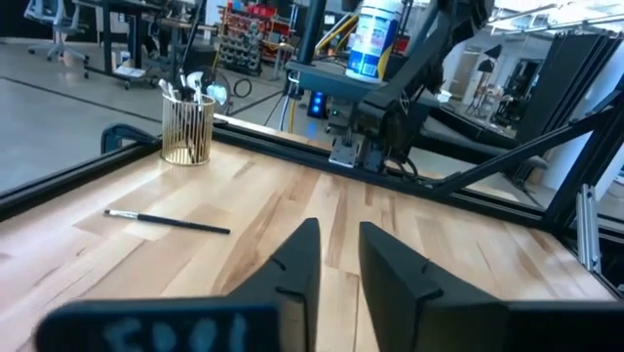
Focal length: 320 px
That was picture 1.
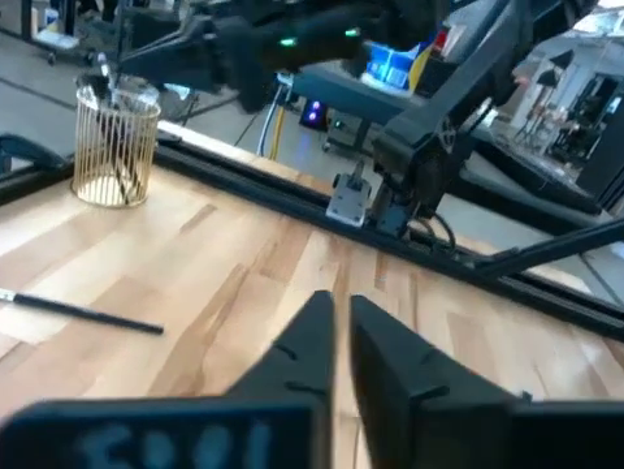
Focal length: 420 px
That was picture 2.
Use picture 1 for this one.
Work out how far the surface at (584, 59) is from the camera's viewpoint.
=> 3.041 metres
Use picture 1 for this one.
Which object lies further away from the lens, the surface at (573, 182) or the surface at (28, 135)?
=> the surface at (28, 135)
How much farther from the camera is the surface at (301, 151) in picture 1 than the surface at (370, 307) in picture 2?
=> 0.537 metres
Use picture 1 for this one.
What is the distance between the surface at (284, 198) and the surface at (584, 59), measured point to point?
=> 3.886 metres
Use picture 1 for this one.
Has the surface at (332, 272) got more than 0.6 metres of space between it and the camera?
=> no
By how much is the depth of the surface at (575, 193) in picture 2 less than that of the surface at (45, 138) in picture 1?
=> 1.369 metres
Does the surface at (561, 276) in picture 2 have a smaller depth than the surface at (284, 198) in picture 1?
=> no
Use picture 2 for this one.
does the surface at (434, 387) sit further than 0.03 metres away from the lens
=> yes
